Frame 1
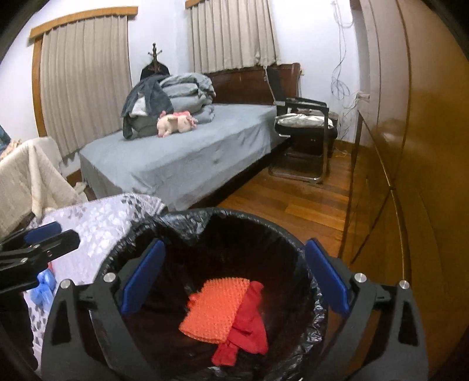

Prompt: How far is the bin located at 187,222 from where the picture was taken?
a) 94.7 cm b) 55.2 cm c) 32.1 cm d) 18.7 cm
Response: c

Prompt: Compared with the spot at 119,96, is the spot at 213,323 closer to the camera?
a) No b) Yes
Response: b

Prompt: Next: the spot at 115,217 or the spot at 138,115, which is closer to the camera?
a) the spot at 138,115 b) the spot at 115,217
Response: b

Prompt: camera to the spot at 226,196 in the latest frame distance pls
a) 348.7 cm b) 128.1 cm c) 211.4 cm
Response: b

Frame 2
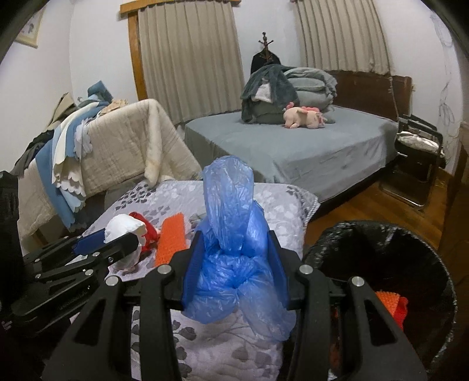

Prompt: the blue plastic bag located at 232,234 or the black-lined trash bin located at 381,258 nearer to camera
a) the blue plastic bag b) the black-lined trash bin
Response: a

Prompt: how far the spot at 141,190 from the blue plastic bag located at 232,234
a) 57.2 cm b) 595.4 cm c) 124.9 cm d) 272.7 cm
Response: a

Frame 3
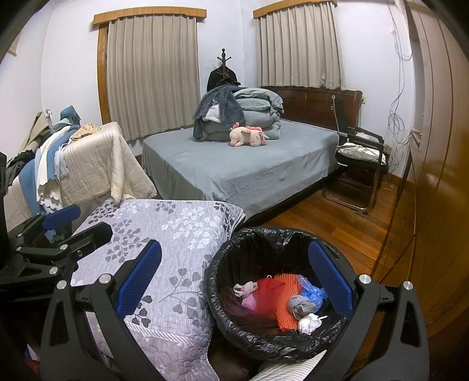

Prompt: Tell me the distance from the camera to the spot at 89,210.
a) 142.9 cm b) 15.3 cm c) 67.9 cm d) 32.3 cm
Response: c

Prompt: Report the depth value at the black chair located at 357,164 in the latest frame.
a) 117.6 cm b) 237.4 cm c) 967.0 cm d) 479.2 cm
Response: a

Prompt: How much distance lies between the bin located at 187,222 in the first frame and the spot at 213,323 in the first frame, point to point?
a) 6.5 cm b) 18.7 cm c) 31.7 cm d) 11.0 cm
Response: b

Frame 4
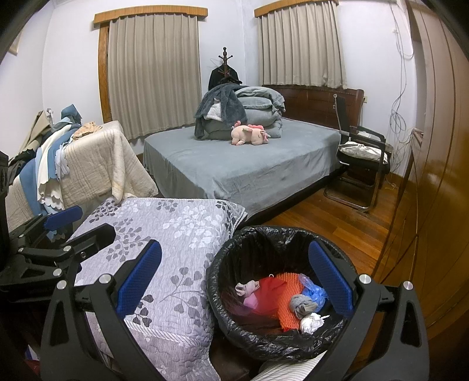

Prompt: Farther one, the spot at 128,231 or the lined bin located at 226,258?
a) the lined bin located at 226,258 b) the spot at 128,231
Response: b

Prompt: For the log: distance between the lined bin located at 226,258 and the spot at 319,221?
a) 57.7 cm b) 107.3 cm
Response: b

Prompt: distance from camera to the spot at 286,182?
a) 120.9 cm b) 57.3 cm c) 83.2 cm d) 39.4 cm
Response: a

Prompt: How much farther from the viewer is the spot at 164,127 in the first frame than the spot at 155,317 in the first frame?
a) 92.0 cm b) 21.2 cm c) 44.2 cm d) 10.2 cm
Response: a

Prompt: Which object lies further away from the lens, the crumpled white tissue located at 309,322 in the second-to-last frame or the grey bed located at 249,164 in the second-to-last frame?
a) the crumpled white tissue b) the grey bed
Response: b

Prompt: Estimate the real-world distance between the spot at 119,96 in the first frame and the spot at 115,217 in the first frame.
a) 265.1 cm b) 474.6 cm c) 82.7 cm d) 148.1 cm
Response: a

